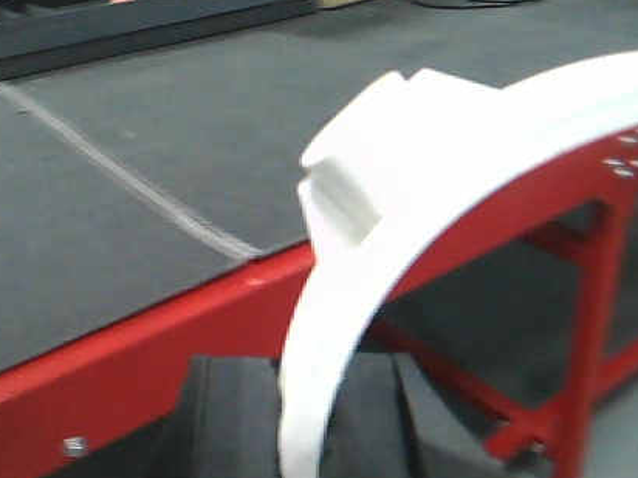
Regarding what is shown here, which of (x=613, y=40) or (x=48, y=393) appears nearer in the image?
(x=48, y=393)

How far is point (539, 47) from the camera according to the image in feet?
4.781

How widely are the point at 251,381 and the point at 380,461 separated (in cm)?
2.4

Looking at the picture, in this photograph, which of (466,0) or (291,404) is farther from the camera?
(466,0)

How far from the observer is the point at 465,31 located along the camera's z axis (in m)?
1.658

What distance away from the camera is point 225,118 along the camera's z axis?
127.2cm

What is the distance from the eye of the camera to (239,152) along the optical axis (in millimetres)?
1146

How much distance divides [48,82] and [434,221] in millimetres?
1451

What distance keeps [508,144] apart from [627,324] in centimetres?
215.9

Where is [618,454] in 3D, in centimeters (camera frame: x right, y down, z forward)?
(64.1, 46.0, 171.0)

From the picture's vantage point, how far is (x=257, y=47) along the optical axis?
1672mm

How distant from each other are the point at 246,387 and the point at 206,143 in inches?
43.09

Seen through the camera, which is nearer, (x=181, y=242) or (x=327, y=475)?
(x=327, y=475)

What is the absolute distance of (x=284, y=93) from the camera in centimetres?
138.1

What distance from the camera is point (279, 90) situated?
1.399 metres

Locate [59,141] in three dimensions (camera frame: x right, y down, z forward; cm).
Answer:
(-37.4, -14.1, 110.5)

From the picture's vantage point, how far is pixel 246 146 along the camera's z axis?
1.163m
